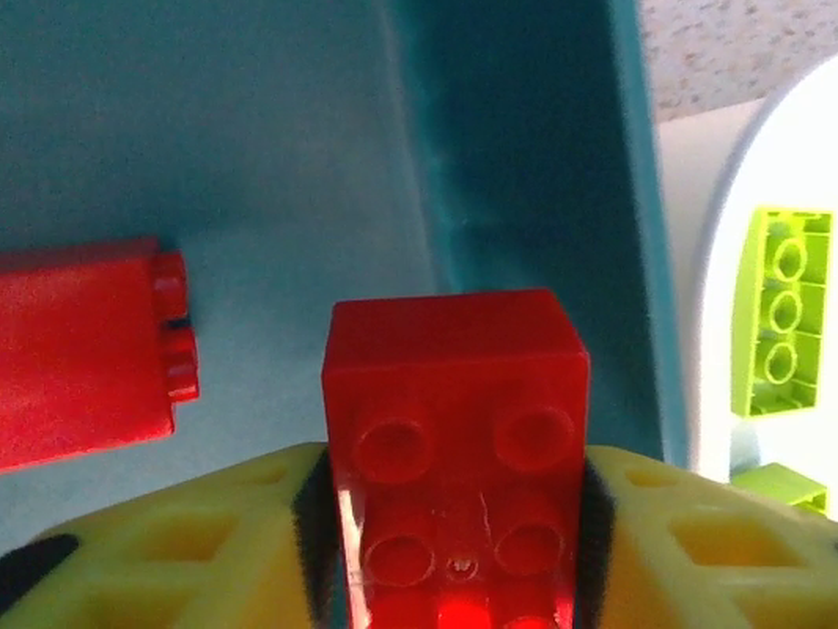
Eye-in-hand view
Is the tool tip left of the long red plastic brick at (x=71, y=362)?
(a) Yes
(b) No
(b)

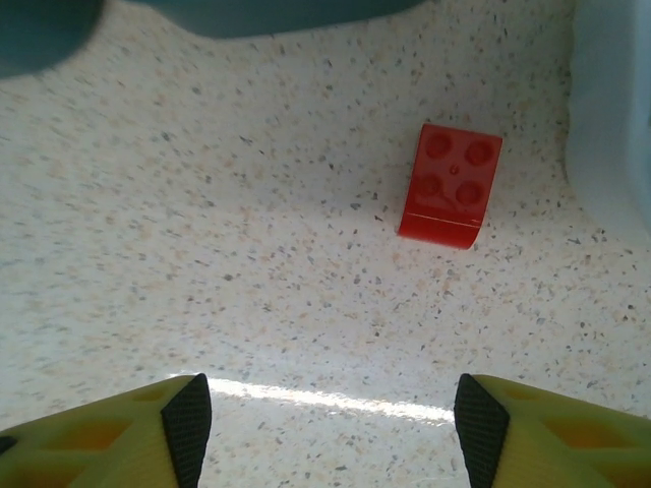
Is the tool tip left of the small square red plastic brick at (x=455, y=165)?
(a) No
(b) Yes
(b)

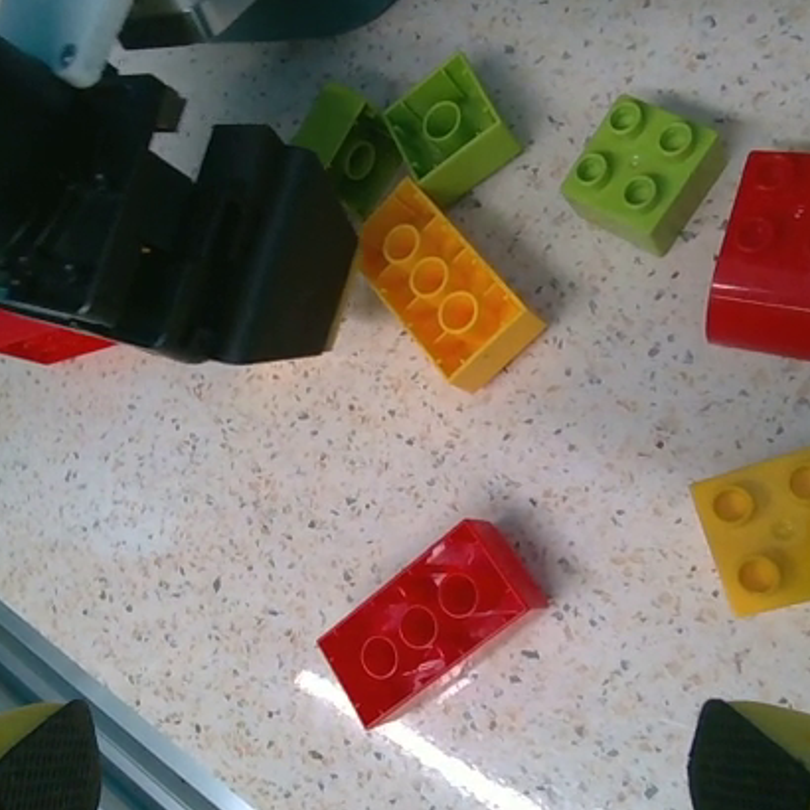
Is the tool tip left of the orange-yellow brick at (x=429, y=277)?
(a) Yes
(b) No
(a)

